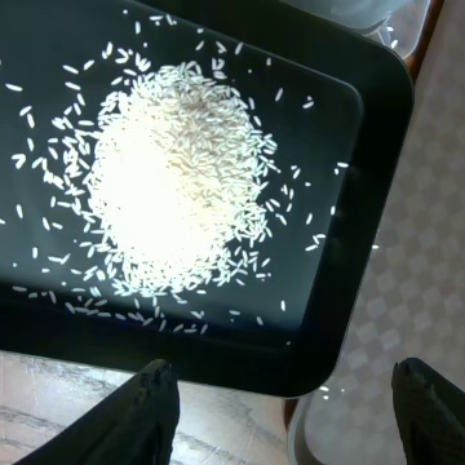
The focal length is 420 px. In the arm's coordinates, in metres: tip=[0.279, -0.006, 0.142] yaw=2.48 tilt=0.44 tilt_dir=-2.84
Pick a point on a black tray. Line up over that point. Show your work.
Black tray: at (243, 357)
Where the gripper would land: (211, 267)
Error right in the picture ≈ 0.018 m
Error up in the picture ≈ -0.053 m
Picture right, in the arm's axes = (cos(yaw), sin(yaw)) = (cos(2.48), sin(2.48)) = (-0.789, 0.614)
Picture up, in the arm's axes = (-sin(yaw), cos(yaw)) = (-0.614, -0.789)
Move = error right · picture right + error up · picture up = 0.018 · (-0.789, 0.614) + (-0.053) · (-0.614, -0.789) = (0.018, 0.053) m
New position = tip + move = (0.279, -0.006) + (0.018, 0.053) = (0.297, 0.047) m
Distance to move = √(0.018² + 0.053²) = 0.056 m
Lined up before moving (within 0.02 m)? 0.056 ≥ 0.02, so no
